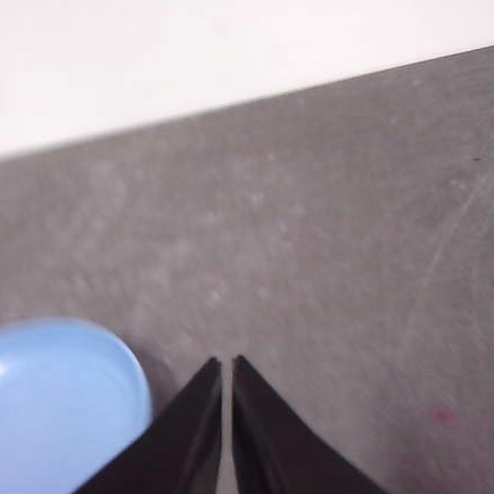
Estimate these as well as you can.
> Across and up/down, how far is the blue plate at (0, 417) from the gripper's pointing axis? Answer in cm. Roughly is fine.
13 cm left and 13 cm down
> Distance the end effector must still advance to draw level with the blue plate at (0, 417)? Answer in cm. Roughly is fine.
Around 15 cm
